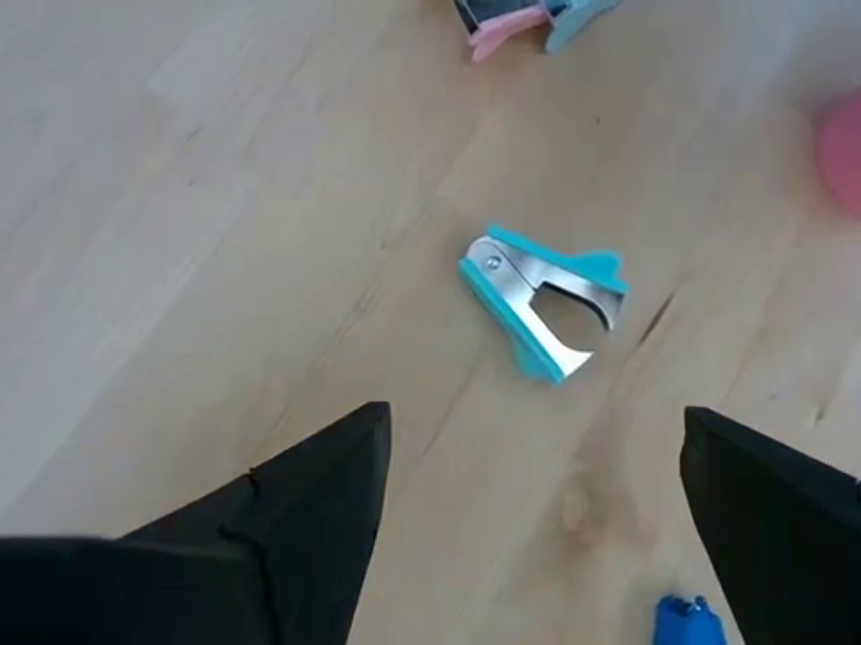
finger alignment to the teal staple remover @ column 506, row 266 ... left by 0.0 inches, up by 0.3 inches
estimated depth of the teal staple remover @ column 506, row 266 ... 7.7 inches
